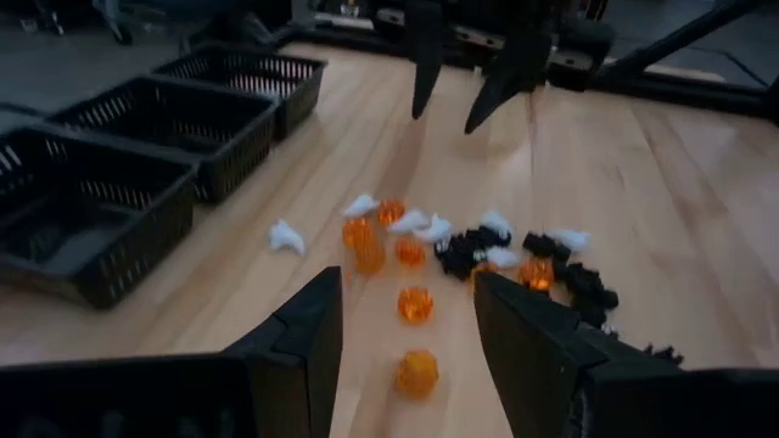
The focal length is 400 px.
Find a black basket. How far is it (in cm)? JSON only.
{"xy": [99, 200], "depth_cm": 31.0}
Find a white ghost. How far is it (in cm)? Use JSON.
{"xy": [285, 237], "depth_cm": 28.5}
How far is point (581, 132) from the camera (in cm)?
46.3
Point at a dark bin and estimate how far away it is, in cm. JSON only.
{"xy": [261, 73], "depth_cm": 45.7}
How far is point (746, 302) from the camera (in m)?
0.28
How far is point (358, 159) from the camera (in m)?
0.38
